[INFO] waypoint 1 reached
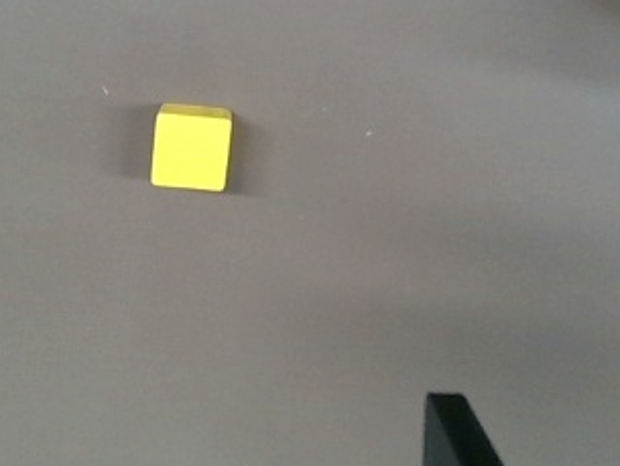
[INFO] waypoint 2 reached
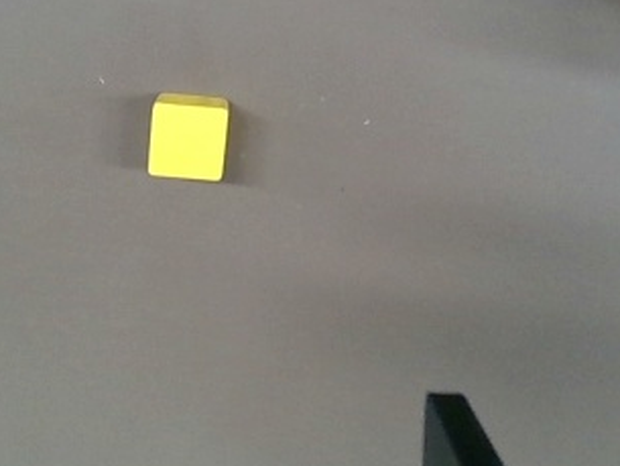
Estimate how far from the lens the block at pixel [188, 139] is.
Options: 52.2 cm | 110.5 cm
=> 52.2 cm
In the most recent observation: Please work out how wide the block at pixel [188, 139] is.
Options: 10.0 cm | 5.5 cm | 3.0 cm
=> 5.5 cm
